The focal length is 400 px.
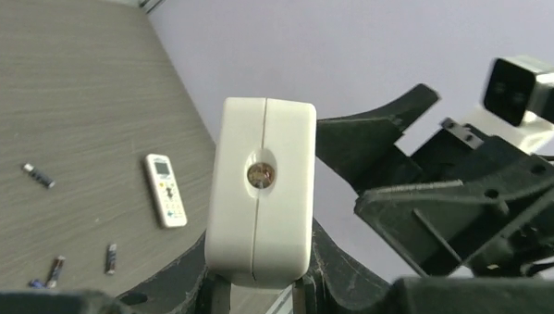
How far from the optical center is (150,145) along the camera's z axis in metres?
0.725

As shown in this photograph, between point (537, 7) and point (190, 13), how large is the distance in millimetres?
686

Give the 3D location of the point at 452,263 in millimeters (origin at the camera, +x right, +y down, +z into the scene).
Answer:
(107, 65, 241)

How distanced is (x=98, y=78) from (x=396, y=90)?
0.549m

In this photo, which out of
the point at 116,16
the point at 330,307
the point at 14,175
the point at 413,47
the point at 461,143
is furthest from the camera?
the point at 116,16

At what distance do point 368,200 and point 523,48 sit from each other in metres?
0.644

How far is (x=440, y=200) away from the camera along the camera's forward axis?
0.223m

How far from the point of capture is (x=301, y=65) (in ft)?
2.770

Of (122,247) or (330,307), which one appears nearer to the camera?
(330,307)

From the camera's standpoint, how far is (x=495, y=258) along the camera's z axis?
1.049 feet

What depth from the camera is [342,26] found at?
800mm

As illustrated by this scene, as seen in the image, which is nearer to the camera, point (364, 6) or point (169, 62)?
point (364, 6)

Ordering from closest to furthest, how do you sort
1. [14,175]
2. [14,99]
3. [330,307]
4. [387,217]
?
1. [330,307]
2. [387,217]
3. [14,175]
4. [14,99]

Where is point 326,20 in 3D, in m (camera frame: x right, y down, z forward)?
(0.098, -0.272, 0.811)

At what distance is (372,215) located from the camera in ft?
0.709

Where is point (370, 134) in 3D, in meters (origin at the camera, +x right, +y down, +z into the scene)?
(0.072, -0.017, 0.311)

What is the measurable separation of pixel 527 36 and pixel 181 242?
0.689 meters

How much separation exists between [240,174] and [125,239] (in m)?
0.570

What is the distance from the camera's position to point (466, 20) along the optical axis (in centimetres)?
71.8

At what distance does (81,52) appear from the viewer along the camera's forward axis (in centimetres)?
69.2

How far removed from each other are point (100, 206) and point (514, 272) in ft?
1.716

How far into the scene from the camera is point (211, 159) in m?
0.868
